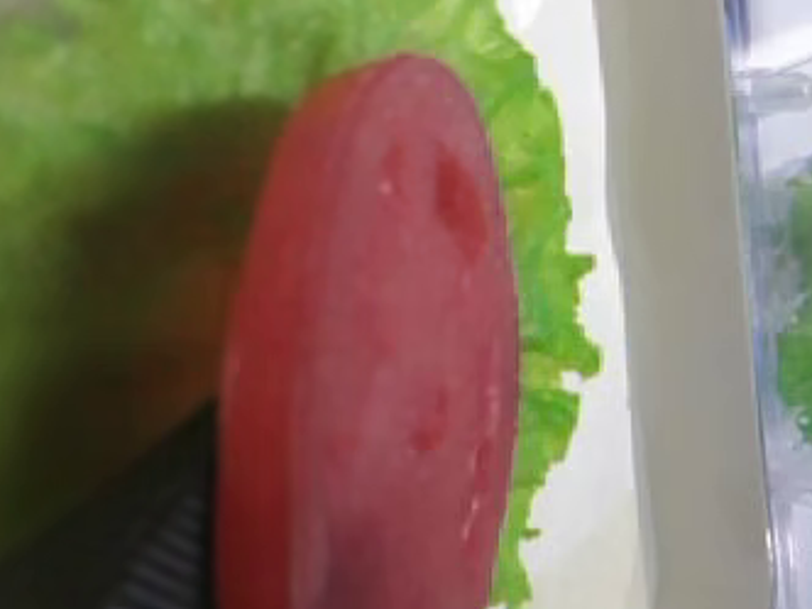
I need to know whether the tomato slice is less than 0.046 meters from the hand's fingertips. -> Yes.
